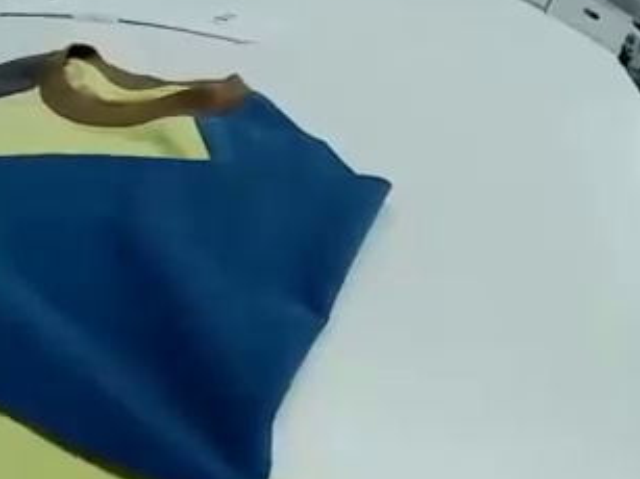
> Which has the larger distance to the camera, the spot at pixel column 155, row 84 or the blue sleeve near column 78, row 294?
In this photo, of the spot at pixel column 155, row 84 and the blue sleeve near column 78, row 294, the more distant one is the spot at pixel column 155, row 84.
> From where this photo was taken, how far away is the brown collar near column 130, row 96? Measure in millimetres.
The picture puts the brown collar near column 130, row 96 at a depth of 220 mm.
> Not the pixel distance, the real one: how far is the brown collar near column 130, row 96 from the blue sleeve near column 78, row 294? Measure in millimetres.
Straight-line distance, the brown collar near column 130, row 96 to the blue sleeve near column 78, row 294: 131 mm.
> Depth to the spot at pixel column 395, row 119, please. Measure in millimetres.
The spot at pixel column 395, row 119 lies at roughly 258 mm from the camera.
